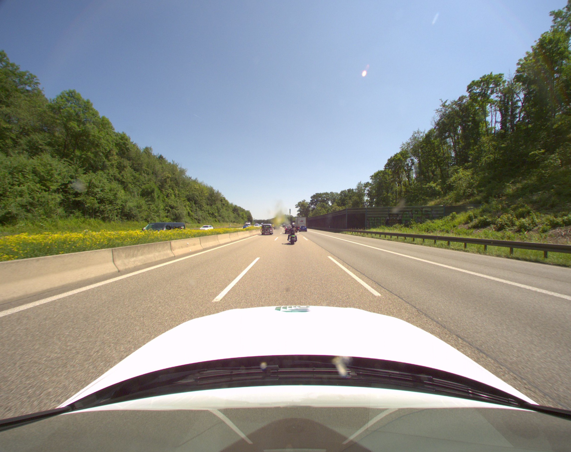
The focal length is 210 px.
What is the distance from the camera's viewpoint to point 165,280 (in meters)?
6.13

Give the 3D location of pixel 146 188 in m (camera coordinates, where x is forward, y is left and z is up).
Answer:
(53.54, 35.82, 8.88)

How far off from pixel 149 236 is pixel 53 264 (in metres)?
4.25

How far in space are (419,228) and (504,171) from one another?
70.2 ft

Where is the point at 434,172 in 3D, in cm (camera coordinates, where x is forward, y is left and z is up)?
(7484, -5098, 1789)

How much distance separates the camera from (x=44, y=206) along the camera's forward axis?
27609 mm

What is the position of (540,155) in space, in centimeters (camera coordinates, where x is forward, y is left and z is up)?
(3008, -3536, 966)

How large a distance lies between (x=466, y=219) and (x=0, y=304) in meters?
36.3

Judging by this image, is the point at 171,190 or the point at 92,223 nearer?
the point at 92,223

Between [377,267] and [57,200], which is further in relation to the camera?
[57,200]

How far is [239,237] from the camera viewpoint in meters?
25.0

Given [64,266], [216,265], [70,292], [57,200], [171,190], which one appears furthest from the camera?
[171,190]

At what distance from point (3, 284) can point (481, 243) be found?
17800 mm

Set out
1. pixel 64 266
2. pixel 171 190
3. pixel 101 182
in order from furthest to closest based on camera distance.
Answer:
pixel 171 190
pixel 101 182
pixel 64 266

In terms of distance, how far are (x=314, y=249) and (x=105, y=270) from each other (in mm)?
9889

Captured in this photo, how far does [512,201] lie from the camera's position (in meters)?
25.5

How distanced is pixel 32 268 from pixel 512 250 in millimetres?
17417

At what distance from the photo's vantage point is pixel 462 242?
13.8 metres

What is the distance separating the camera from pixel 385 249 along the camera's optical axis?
504 inches

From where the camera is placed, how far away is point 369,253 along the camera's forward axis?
11202mm

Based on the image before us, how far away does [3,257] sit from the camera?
4.82 metres

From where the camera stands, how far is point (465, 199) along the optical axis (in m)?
32.7

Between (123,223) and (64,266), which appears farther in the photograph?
(123,223)
